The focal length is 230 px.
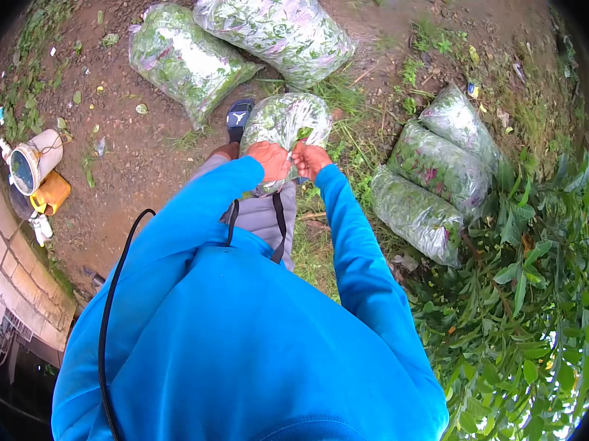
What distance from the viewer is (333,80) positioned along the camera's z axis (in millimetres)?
876

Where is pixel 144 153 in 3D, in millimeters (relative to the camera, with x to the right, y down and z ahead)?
(-795, -369, 974)

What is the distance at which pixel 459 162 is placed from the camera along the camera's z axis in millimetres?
839

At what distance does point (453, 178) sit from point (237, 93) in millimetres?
1078

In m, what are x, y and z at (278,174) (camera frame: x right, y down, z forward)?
(-0.034, -0.101, 0.485)

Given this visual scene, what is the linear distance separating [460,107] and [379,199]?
70.8cm

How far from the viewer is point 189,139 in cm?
97.6

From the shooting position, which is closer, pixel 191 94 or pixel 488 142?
pixel 191 94

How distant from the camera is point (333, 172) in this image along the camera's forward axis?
465 millimetres

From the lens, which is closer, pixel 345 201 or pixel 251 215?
pixel 345 201

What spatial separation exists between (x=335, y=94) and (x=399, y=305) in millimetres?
950

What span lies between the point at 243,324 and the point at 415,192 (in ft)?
3.621

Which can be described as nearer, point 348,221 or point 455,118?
point 348,221

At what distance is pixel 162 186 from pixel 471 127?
1720 mm

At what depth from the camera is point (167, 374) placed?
11.8 cm

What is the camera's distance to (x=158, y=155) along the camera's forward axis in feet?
3.354

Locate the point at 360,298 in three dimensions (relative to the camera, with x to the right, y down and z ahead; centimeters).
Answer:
(11.0, 12.8, 34.8)

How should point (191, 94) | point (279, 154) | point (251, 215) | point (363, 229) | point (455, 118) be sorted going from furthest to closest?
point (455, 118) → point (191, 94) → point (251, 215) → point (279, 154) → point (363, 229)

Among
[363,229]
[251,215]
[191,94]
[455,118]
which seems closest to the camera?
[363,229]

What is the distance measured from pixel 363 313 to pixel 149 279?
29.8cm

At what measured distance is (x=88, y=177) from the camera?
3.136ft

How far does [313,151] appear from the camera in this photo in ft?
1.566

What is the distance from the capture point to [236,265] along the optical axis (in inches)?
10.87
